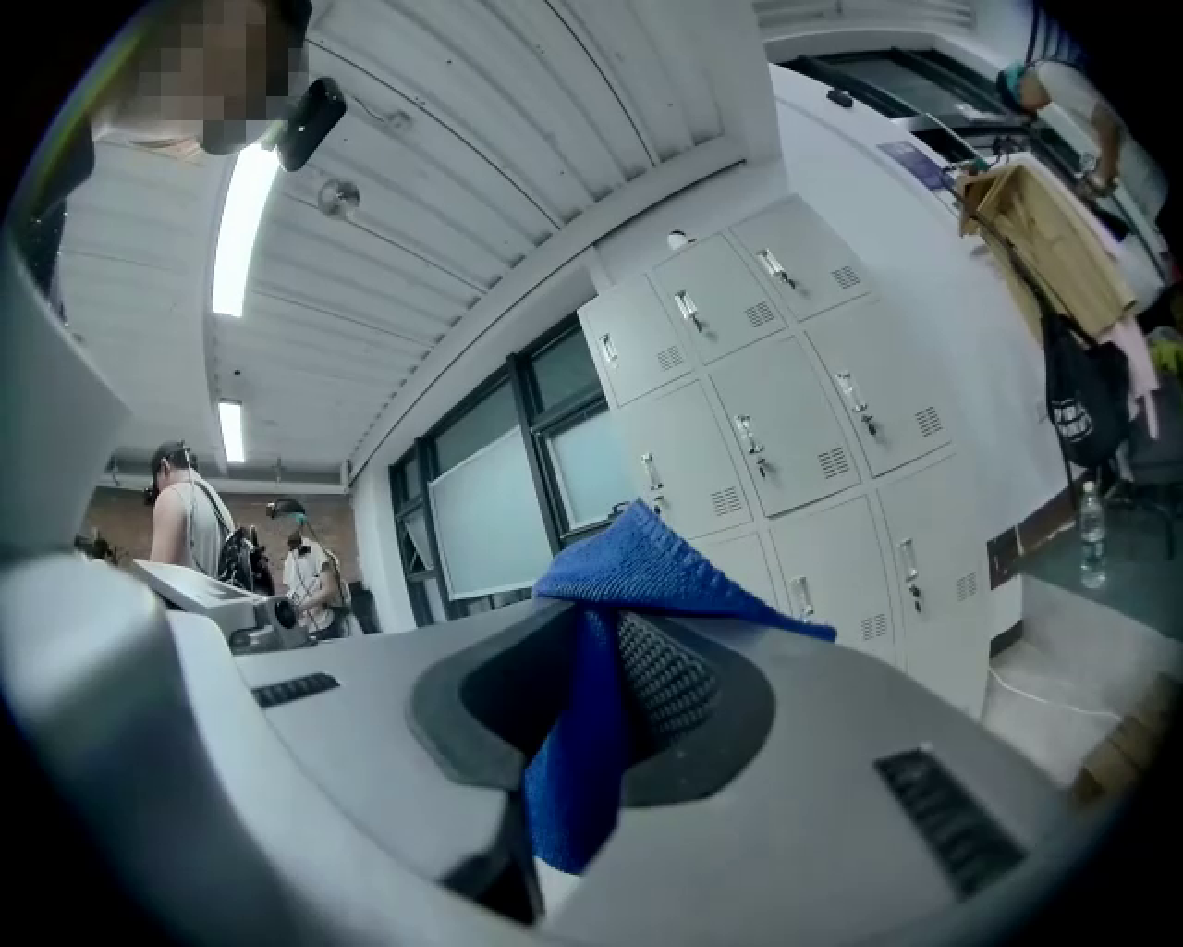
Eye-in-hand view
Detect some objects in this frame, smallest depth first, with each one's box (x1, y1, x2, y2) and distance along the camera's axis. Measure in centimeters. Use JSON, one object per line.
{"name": "gray metal locker", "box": [712, 338, 860, 516], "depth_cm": 61.8}
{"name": "gray metal locker", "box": [699, 535, 776, 607], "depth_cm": 67.1}
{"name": "gray metal locker", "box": [654, 237, 786, 364], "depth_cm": 71.6}
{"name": "gray metal locker", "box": [617, 383, 752, 538], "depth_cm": 77.5}
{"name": "gray metal locker", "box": [579, 277, 691, 405], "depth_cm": 85.5}

